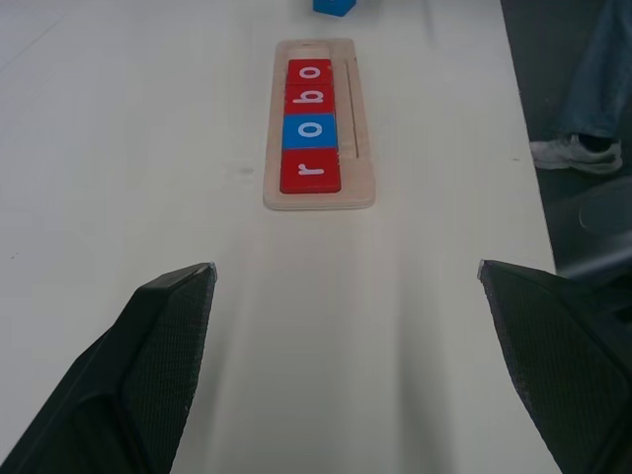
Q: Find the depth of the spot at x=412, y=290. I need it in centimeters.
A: about 18.5 centimeters
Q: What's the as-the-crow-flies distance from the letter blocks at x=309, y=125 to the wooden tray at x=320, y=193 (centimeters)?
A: about 5.0 centimeters
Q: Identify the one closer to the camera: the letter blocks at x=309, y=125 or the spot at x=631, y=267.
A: the letter blocks at x=309, y=125
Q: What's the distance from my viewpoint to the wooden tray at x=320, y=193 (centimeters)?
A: about 21.8 centimeters
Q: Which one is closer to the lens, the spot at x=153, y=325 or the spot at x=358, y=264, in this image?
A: the spot at x=153, y=325
